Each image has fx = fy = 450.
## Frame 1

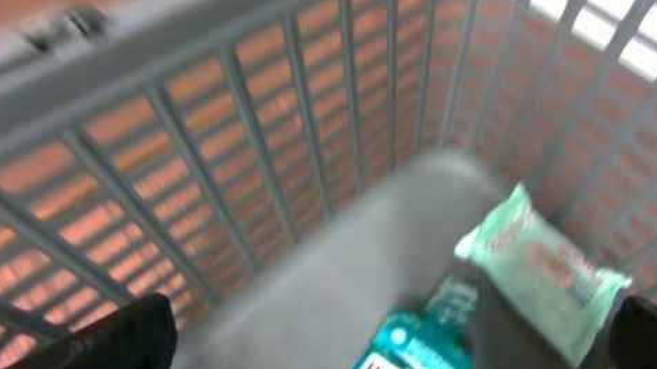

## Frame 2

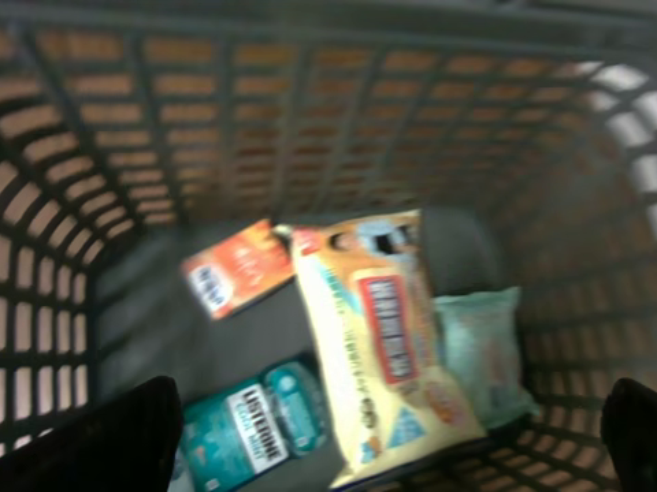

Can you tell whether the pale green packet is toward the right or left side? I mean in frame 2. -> Right
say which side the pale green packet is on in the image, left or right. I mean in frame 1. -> Right
